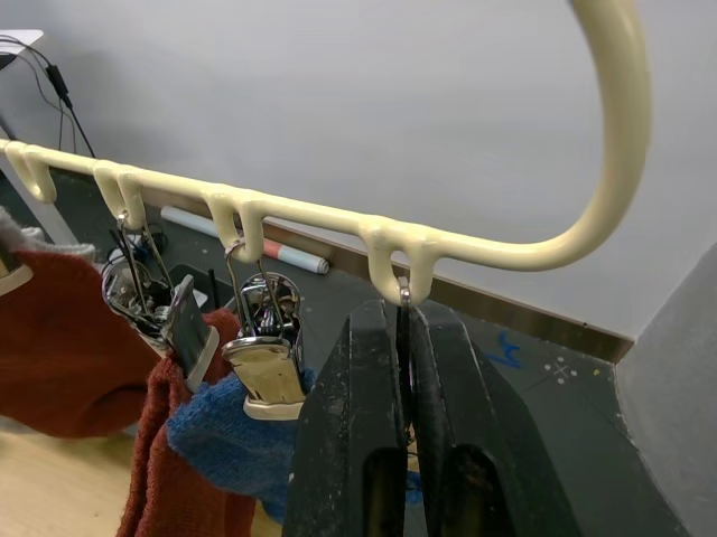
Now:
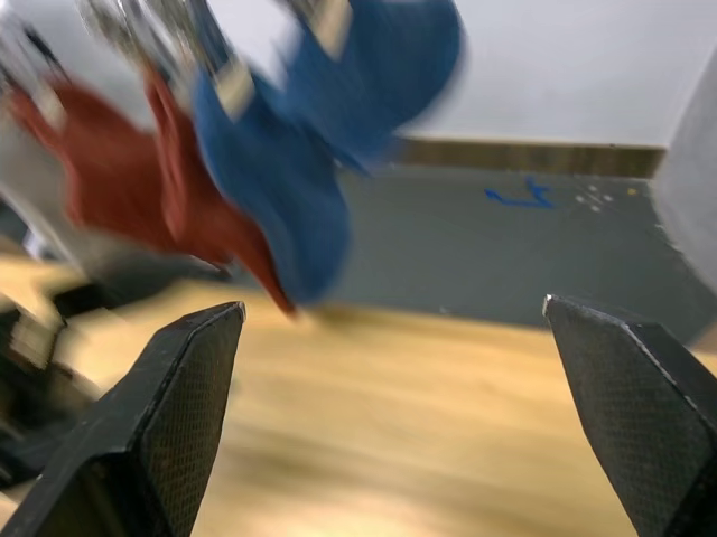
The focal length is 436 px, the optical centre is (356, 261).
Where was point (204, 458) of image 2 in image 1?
on the gripper
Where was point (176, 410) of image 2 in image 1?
on the gripper
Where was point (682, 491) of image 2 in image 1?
on the gripper
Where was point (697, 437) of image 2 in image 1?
on the gripper
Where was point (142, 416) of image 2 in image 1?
on the gripper
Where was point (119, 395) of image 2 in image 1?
on the gripper
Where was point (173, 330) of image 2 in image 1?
on the gripper
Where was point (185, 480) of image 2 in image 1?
on the gripper
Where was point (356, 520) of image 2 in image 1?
out of view
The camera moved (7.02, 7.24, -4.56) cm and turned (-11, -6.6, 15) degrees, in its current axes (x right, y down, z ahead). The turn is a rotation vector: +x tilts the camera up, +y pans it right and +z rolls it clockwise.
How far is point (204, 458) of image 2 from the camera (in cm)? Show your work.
Match in image 1: it moves with the camera, so can't triangulate
Estimated depth ≈ 7.8 cm
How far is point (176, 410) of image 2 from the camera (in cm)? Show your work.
Match in image 1: it moves with the camera, so can't triangulate
Estimated depth ≈ 6.6 cm
